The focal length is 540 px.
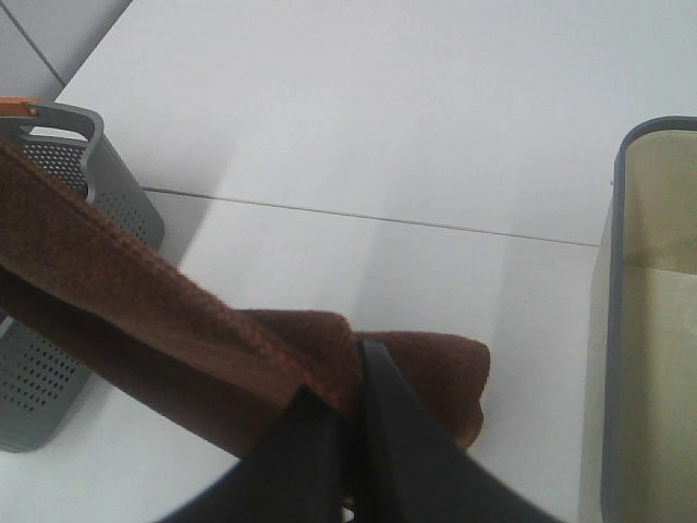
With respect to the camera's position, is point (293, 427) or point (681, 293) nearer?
point (293, 427)

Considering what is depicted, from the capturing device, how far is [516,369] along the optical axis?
22.40 inches

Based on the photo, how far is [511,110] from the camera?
0.768 meters

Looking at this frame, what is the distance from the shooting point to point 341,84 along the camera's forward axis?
853mm

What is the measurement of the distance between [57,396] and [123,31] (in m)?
0.723

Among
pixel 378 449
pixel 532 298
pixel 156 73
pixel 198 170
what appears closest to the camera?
pixel 378 449

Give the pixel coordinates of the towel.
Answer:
[143,300]

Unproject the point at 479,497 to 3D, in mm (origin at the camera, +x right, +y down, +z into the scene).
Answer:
(15, 30, 65)

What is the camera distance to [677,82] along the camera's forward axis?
29.48 inches

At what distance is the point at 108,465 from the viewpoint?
1.898 feet

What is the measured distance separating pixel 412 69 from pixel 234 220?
36.5 cm

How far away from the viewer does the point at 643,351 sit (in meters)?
0.554

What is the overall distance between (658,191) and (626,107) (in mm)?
269

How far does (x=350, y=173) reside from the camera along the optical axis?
751mm

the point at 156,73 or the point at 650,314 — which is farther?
the point at 156,73

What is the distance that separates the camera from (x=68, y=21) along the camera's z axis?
958mm

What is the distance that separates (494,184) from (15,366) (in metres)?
0.567

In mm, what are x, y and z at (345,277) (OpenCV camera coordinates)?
(-4, 42, 661)
